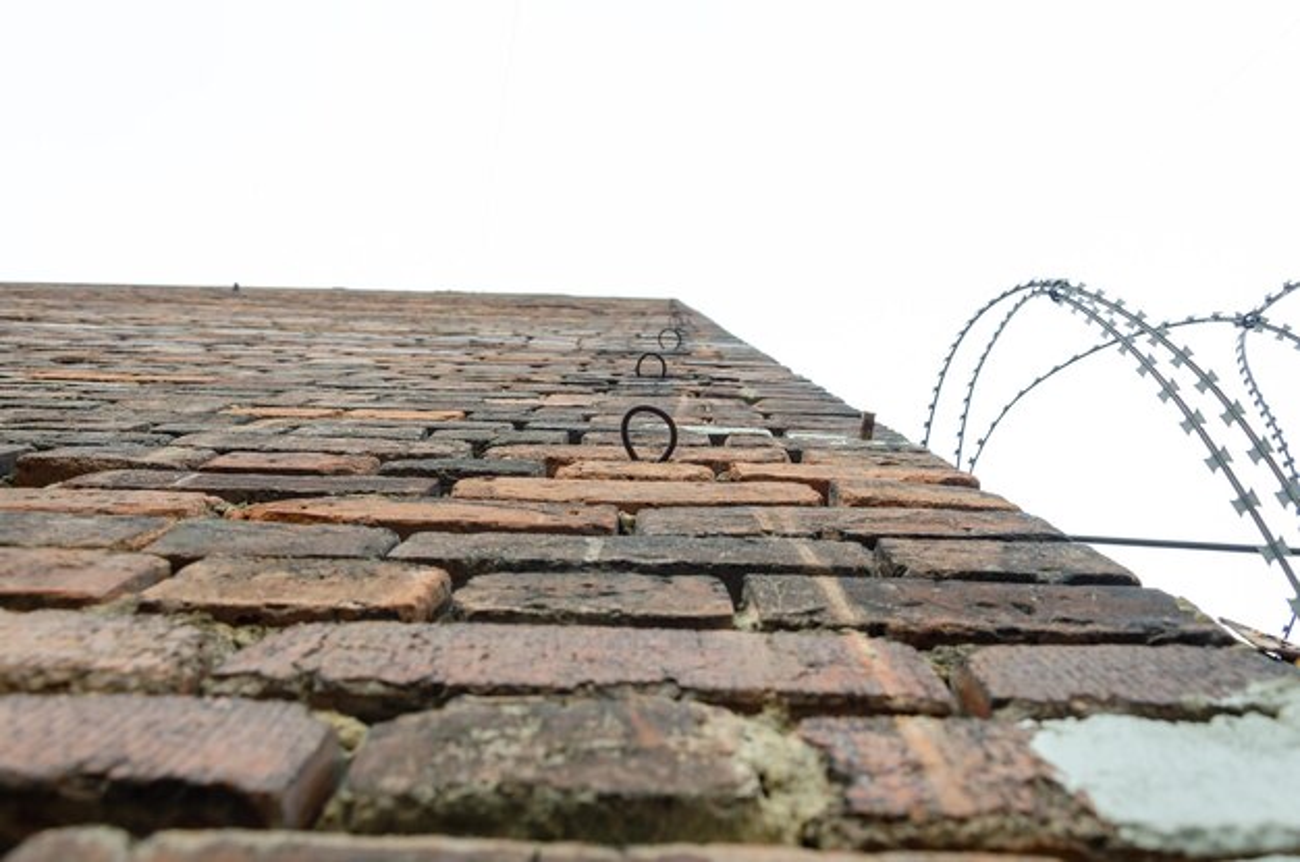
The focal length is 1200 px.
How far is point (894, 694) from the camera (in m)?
0.37
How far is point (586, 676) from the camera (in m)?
0.37
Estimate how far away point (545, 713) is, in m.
0.35
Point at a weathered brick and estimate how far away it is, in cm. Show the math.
Location: (576, 667)
Edge pixels: (221, 667), (937, 680)
Span in the image = sqrt((937 - 221)^2 + (680 - 667)^2) = 716 px
Physical span: about 22.5 cm
Depth = focal length * physical span / span in the image = 1200 * 22.5 / 716 = 37.7 cm
